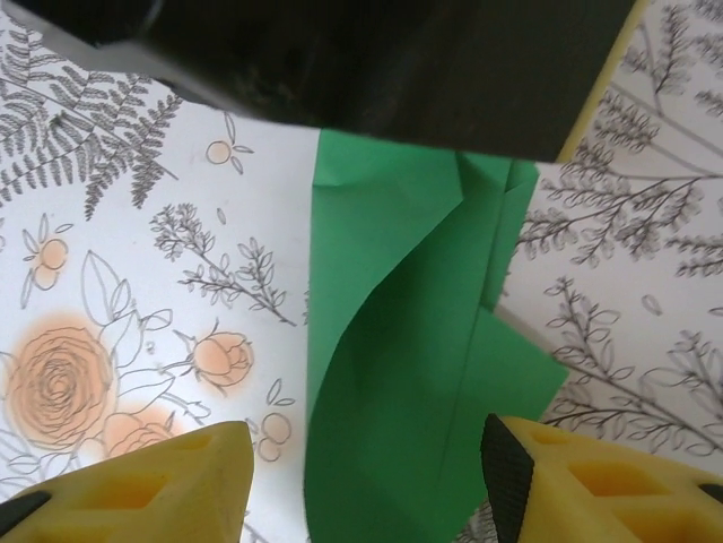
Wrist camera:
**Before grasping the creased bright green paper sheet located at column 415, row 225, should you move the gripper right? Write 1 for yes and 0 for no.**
1

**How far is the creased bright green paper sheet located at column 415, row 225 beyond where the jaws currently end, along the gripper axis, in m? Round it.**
0.04m

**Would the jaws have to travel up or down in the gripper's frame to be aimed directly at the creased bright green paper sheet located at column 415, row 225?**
up

